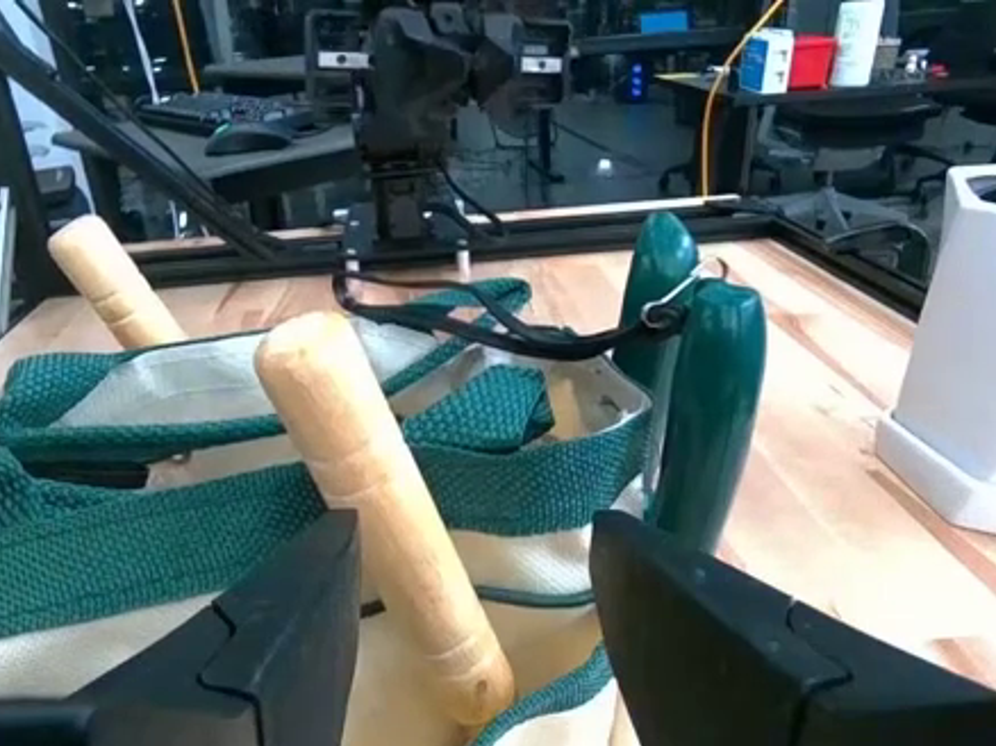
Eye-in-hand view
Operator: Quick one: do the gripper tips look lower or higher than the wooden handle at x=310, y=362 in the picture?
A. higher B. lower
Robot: B
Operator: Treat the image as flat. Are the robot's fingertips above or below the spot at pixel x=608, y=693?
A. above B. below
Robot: A
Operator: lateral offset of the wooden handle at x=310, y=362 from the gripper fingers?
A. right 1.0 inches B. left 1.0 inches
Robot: B
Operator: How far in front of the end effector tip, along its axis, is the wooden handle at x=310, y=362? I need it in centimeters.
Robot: 0.5 centimeters
